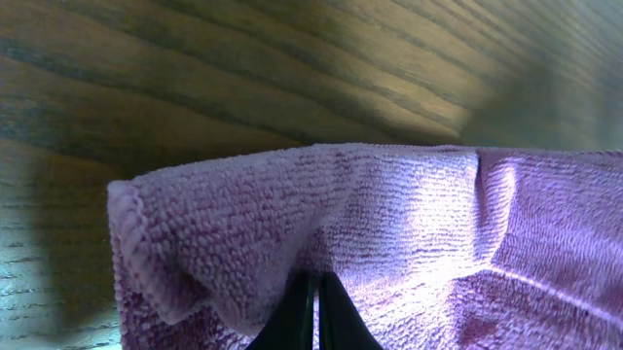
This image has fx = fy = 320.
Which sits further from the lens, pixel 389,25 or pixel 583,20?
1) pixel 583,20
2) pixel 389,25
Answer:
1)
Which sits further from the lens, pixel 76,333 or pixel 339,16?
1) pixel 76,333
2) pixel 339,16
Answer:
2)
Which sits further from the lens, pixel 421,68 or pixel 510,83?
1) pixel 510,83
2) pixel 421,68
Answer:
1)
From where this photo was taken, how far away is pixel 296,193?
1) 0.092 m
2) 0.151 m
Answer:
1)
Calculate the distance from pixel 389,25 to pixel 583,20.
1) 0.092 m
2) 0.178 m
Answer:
2)
